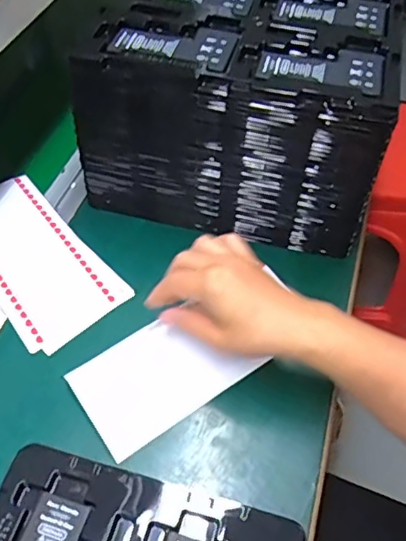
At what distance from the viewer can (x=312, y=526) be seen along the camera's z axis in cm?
40.9

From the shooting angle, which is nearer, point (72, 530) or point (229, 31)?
point (72, 530)

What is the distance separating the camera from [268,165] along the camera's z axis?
0.479 metres

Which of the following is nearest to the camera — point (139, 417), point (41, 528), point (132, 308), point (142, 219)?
point (41, 528)

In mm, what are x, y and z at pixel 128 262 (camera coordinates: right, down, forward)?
(-74, -8, 546)

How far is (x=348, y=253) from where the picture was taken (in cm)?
56.5

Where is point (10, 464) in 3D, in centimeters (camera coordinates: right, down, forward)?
(-14.4, 14.5, 42.4)

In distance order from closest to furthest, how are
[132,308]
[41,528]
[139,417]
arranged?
[41,528], [139,417], [132,308]

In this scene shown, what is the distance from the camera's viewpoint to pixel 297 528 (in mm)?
403

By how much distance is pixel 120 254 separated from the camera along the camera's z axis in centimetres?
55.1

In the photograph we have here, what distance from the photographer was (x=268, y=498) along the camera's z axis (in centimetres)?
41.7

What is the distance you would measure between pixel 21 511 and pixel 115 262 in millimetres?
232

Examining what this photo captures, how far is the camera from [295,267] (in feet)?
1.797

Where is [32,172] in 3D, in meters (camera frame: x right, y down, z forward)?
(-0.270, -0.156, 0.874)

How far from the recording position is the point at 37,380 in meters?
0.466

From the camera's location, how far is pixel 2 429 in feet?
1.446

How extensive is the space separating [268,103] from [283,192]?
0.092 meters

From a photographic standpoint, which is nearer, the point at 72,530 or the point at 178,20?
the point at 72,530

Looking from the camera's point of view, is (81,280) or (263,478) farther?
(81,280)

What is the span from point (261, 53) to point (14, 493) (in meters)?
0.401

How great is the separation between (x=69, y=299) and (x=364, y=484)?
370 millimetres

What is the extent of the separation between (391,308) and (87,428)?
2.971ft

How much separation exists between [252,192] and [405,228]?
60.0 centimetres
